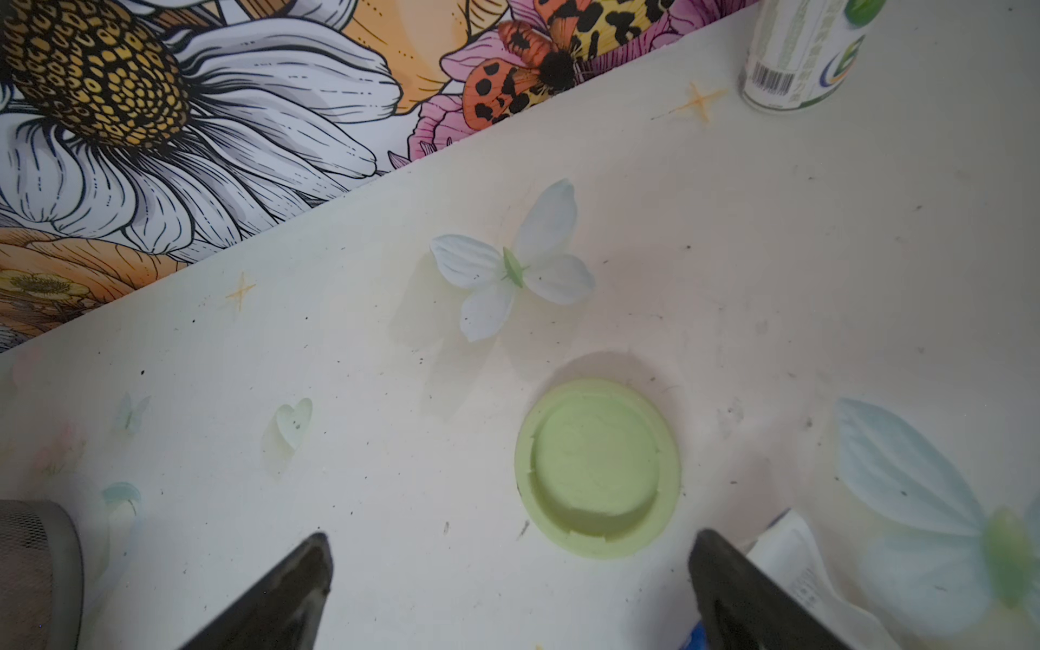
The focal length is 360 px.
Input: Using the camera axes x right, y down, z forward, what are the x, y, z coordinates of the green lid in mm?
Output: (45, 57, 188)
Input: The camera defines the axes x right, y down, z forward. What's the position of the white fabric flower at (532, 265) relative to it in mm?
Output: (14, -44, 230)
